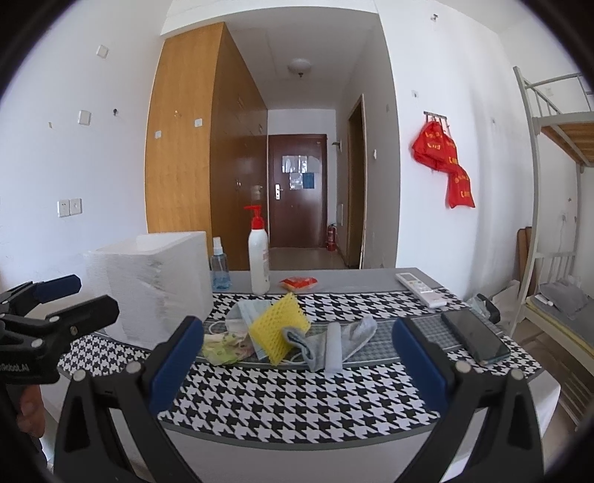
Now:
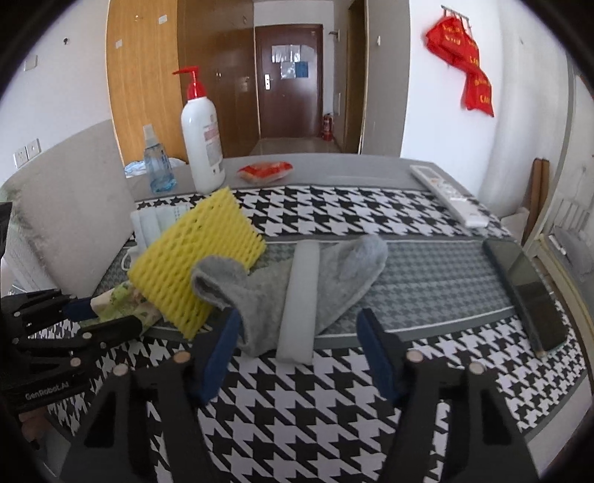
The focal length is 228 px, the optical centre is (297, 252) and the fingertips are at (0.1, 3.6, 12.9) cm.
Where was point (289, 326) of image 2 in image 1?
[329, 358]
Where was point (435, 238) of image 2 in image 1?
[408, 317]
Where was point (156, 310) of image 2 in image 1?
[251, 353]
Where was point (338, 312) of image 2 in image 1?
[352, 352]
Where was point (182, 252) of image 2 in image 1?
[274, 322]
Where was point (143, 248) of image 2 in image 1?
[247, 320]
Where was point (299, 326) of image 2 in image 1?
[335, 358]
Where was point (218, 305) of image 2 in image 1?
[298, 345]
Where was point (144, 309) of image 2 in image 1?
[238, 351]
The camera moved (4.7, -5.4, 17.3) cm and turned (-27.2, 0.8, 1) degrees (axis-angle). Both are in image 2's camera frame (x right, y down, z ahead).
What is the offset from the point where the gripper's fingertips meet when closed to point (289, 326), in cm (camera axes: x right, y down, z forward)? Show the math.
In image 1: (329, 358)
Lens distortion: too large to triangulate
Estimated depth ~ 14.6 cm
Right of the camera = (x - centre x) * depth / focal length = (289 - 297) * 14.6 / 228 = -0.5 cm
Down from the camera = (y - centre y) * depth / focal length = (326 - 252) * 14.6 / 228 = 4.7 cm
From the fingertips = (right, down, depth) - fingertips = (-0.5, 4.7, 14.6) - (0.1, 3.6, 12.9) = (-0.6, 1.1, 1.7) cm
Between the fingers? maybe
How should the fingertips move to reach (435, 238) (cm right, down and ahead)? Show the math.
In image 1: (408, 317)
Lens distortion: large, but it has little effect on this depth
With the camera's turn undone = (408, 317) rotated by (27.2, -0.8, -1) degrees = (402, 205)
Shift in x = 402 - 435 = -33 px
Pixels from centre = 402 - 297 = 105 px
Depth = (focal length * move right - pixels from centre * move ahead) / shift = (228 * 4.7 - 105 * 17.3) / (-33) = (1071.6 - 1816.5) / (-33) = -744.9 / (-33) = 22.6 cm
Right of the camera ~ 15.7 cm
Down from the camera ~ -1.7 cm
From the fingertips = (right, down, depth) - fingertips = (15.7, -1.7, 22.6) - (0.1, 3.6, 12.9) = (15.6, -5.3, 9.7) cm
Between the fingers? no
